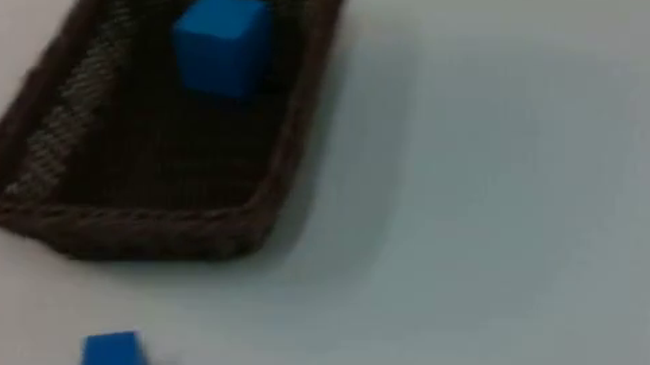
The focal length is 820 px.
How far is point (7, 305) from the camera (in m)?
0.502
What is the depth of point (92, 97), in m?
0.583
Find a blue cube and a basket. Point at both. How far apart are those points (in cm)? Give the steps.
Blue cube: pixel (223, 37), depth ≈ 55.9 cm
Basket: pixel (108, 162), depth ≈ 56.3 cm
Gap in the image plane ≈ 11.6 cm
Depth gap = 56.3 - 55.9 = 0.4 cm
Distance = √(gap in the image plane² + depth gap²) = √(11.6² + 0.4²) = 11.6 cm
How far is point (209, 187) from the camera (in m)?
0.543
